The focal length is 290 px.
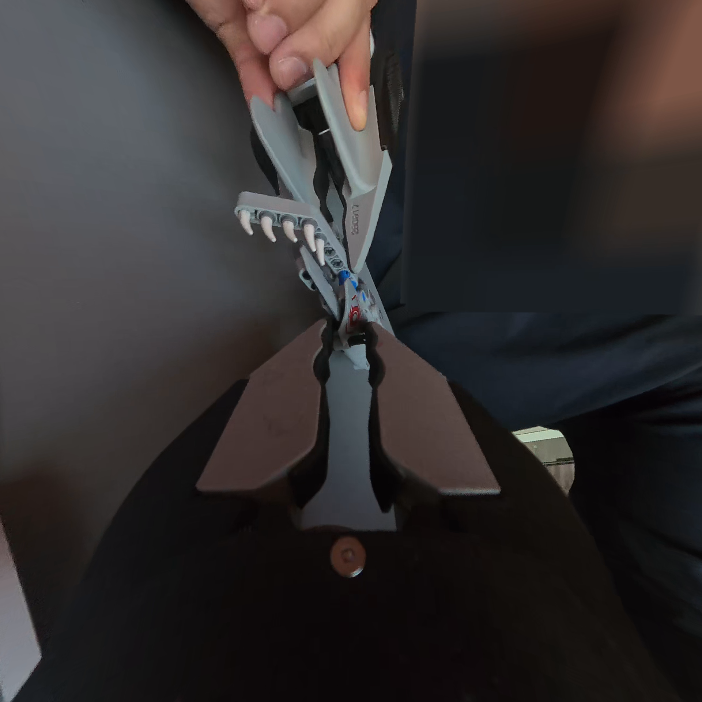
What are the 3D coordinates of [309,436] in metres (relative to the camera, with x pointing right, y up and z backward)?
(-0.011, -0.022, -0.075)

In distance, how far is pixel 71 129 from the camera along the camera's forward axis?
0.123 m

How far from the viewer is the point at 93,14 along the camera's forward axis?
0.150 meters

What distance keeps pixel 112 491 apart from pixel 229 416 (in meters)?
0.051

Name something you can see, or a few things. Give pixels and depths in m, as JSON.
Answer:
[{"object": "grey lego model", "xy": [279, 222], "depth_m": 0.117}]

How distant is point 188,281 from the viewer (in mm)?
138

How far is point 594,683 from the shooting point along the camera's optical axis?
38 millimetres

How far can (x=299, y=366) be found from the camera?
100 millimetres

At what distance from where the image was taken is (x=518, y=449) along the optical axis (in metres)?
0.072

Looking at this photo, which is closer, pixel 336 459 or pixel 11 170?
pixel 11 170

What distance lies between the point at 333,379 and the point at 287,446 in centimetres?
11.8

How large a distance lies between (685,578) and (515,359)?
0.201 meters

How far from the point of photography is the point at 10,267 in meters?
0.094

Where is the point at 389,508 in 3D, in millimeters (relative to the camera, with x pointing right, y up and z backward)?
(24, -97, -181)

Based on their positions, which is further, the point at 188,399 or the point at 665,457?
the point at 665,457

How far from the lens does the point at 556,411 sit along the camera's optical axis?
0.307 metres

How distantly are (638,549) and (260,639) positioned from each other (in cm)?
34.9
